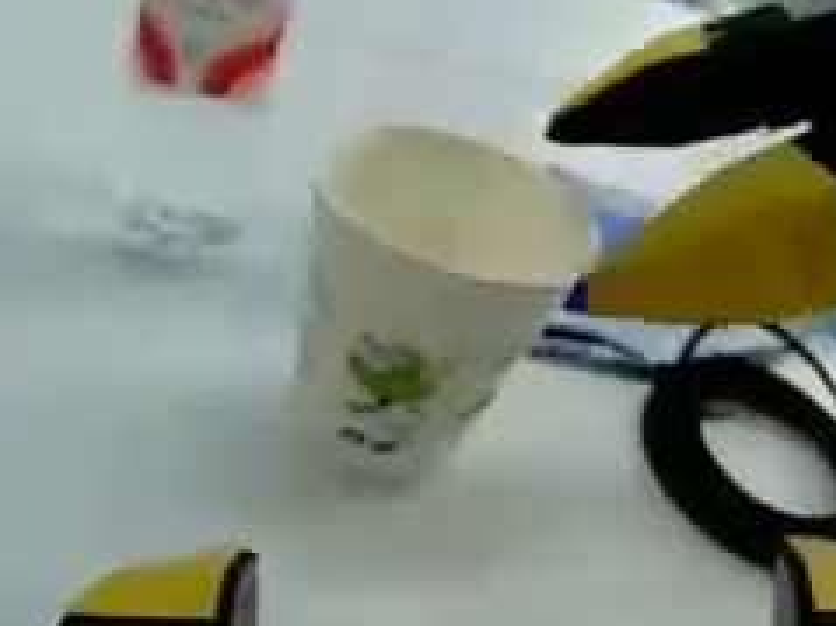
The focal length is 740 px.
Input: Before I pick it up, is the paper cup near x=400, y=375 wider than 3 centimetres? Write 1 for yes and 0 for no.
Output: 1
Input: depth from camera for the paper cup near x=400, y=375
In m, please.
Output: Close to 0.17 metres.
